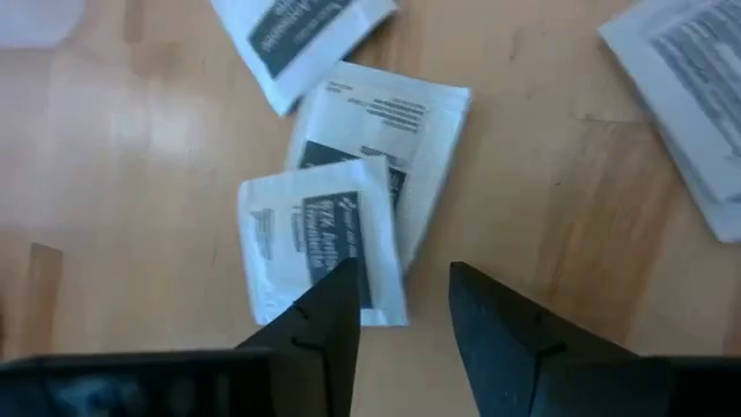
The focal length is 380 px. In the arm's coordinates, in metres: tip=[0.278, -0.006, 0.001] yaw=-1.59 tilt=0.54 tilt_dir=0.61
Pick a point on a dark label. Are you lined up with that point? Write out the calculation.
Dark label: at (296, 17)
Where the gripper would land: (411, 275)
Error right in the picture ≈ -0.038 m
Error up in the picture ≈ 0.085 m
Picture right, in the arm's axes = (cos(yaw), sin(yaw)) = (cos(-1.59), sin(-1.59)) = (-0.019, -1.000)
Picture up, in the arm's axes = (-sin(yaw), cos(yaw)) = (1.000, -0.019)
Move = error right × picture right + error up × picture up = -0.038 × (-0.019, -1.000) + 0.085 × (1.000, -0.019) = (0.086, 0.036) m
Goal = tip + move = (0.278, -0.006) + (0.086, 0.036) = (0.364, 0.030) m
Length of the move = √(0.086² + 0.036²) = 0.093 m
Lined up (within 0.02 m)? 0.093 ≥ 0.02, so no
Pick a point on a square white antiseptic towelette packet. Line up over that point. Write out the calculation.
Square white antiseptic towelette packet: at (315, 216)
Where the gripper would land: (411, 275)
Error right in the picture ≈ -0.031 m
Error up in the picture ≈ 0.018 m
Picture right, in the arm's axes = (cos(yaw), sin(yaw)) = (cos(-1.59), sin(-1.59)) = (-0.019, -1.000)
Picture up, in the arm's axes = (-sin(yaw), cos(yaw)) = (1.000, -0.019)
Move = error right × picture right + error up × picture up = -0.031 × (-0.019, -1.000) + 0.018 × (1.000, -0.019) = (0.019, 0.031) m
Goal = tip + move = (0.278, -0.006) + (0.019, 0.031) = (0.297, 0.025) m
Length of the move = √(0.019² + 0.031²) = 0.036 m
Lined up before moving (within 0.02 m)? 0.036 ≥ 0.02, so no
